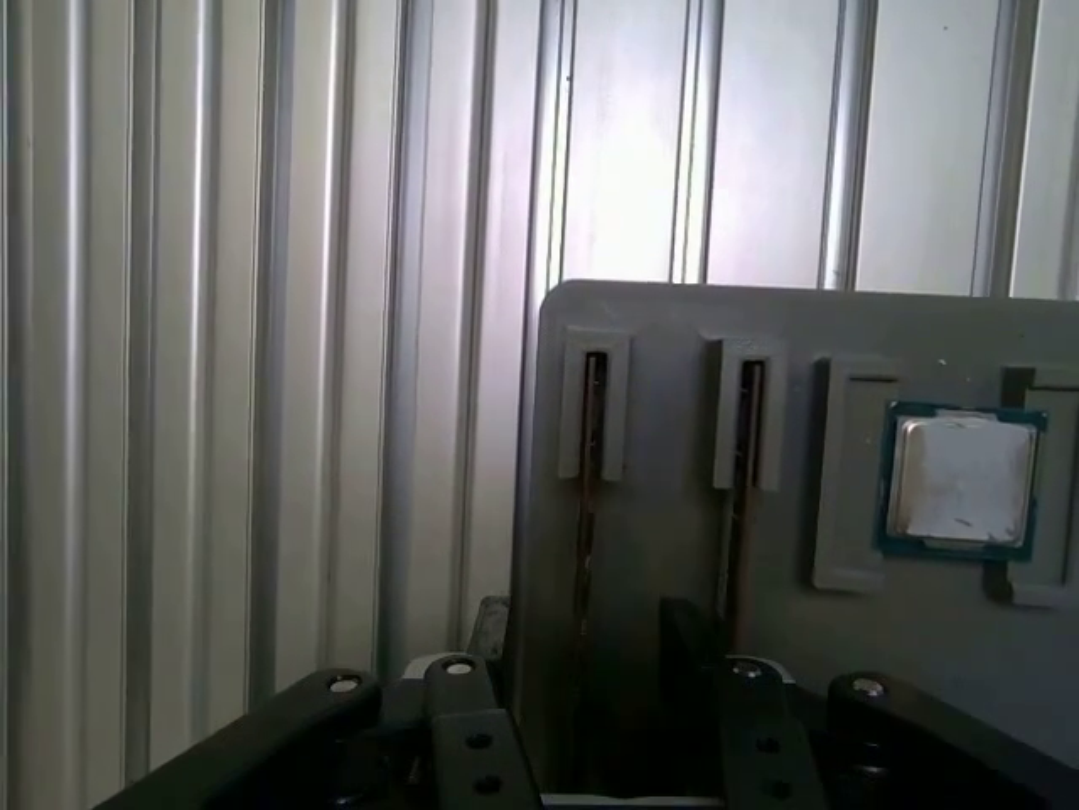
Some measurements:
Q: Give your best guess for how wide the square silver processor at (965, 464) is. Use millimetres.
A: 32 millimetres
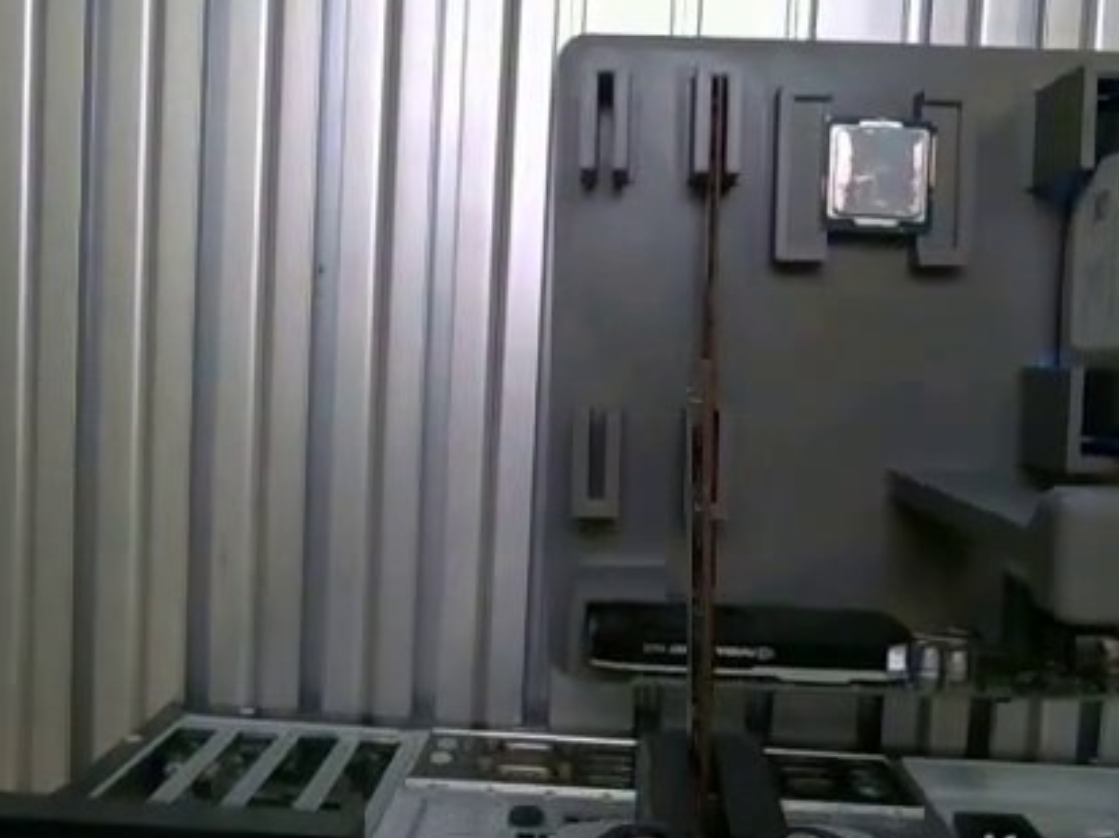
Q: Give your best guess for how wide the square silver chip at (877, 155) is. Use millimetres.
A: 33 millimetres
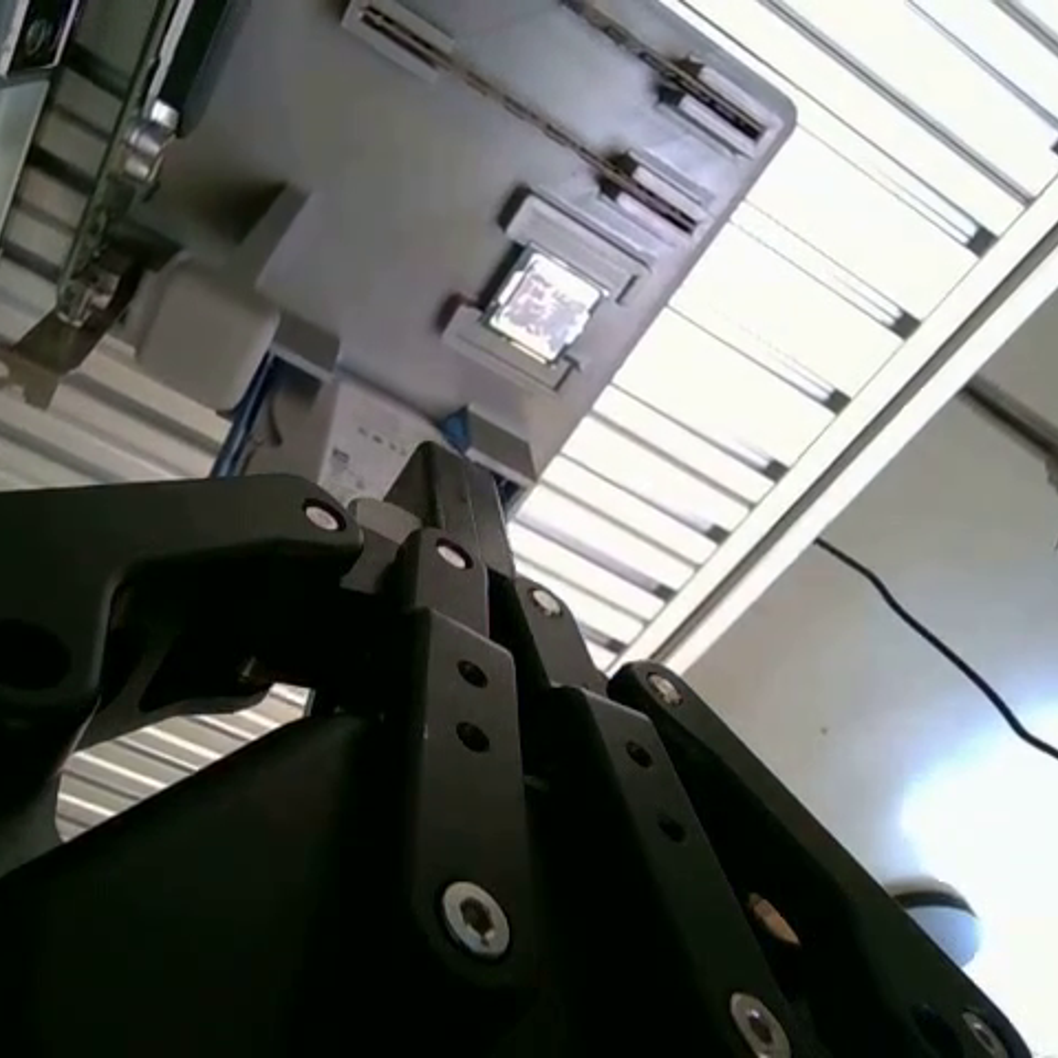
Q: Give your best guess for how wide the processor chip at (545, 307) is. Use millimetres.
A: 35 millimetres
